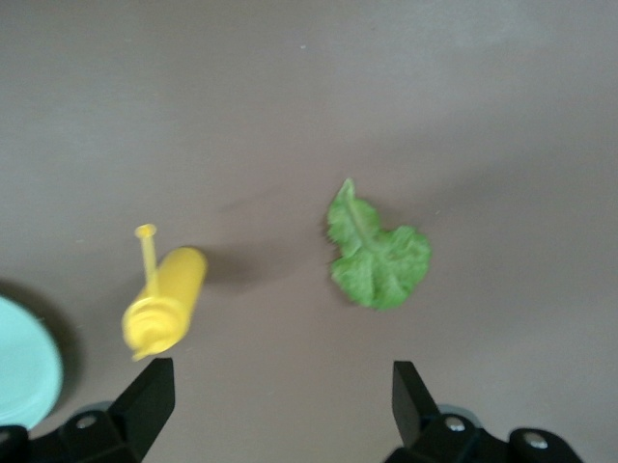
Input: How far do I need to slide sideways to line up with the yellow squeeze bottle? I need it in centimeters.
Output: 10.6 cm to the left.
Input: Please estimate how far the mint-green plate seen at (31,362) lies ahead of the gripper tips along its pointing axis. I need it in centimeters.
Output: 25.4 cm.
Input: How far would my fingertips travel in a straight line to get to the leaf? I need it in centimeters.
Output: 30.6 cm.
Input: Relative to where the hand is now, is the mint-green plate left or right?
Output: Left.
Input: How far away does the yellow squeeze bottle sit from the point where this was shot? I need it in centimeters.
Output: 28.6 cm.
